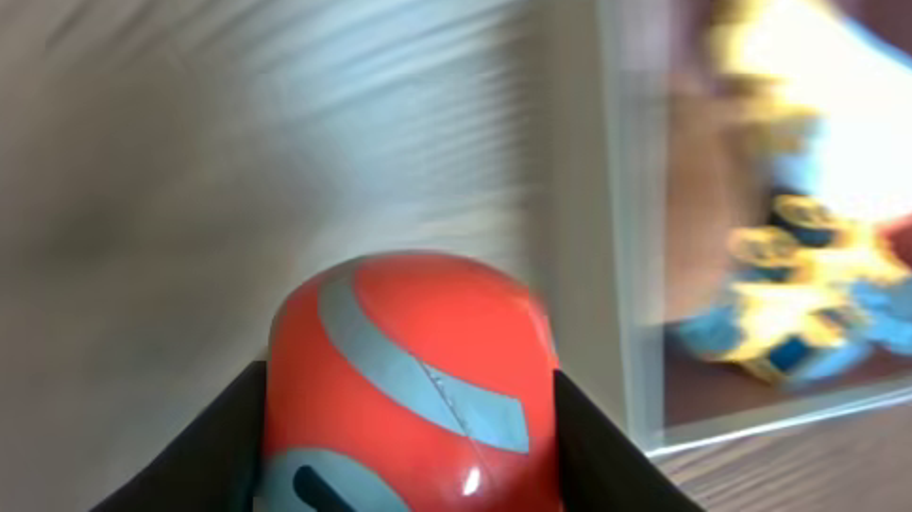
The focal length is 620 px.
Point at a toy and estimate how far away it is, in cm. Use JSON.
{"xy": [858, 118], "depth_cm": 27.5}
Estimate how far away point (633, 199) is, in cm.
22.8
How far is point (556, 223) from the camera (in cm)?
30.3
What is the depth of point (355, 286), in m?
0.08
